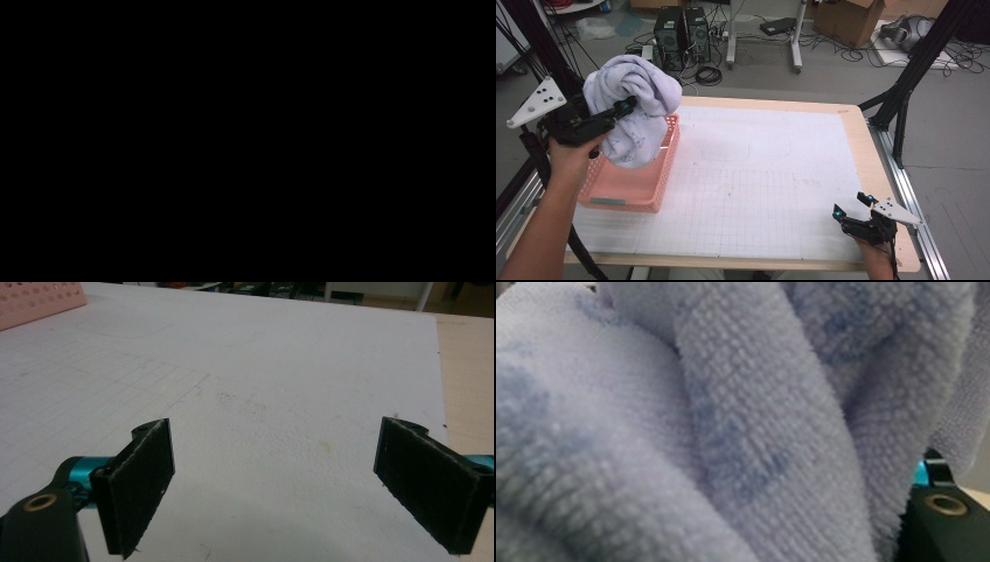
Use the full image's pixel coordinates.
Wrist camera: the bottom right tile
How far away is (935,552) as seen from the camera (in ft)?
0.227

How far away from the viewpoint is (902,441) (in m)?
0.073

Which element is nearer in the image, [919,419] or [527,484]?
[527,484]

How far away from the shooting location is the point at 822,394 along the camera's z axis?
68 millimetres

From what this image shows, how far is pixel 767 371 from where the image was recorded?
64mm

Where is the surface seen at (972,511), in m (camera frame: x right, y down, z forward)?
(0.037, 0.014, 0.078)

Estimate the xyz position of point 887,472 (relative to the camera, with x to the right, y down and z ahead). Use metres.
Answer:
(0.022, 0.008, 0.074)

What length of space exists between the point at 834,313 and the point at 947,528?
37mm

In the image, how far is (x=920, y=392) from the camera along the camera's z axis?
71mm

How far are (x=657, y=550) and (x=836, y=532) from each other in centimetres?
2.7

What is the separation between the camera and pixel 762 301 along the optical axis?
6.4cm

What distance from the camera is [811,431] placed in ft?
0.215

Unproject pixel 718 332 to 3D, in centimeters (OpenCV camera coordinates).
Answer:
(-0.3, -1.3, 6.3)

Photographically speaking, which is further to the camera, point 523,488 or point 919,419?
point 919,419

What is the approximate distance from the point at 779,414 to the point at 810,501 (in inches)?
0.51

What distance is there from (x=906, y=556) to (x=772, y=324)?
4.3cm

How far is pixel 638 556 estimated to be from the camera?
5.3 cm

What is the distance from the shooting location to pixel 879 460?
2.89 inches
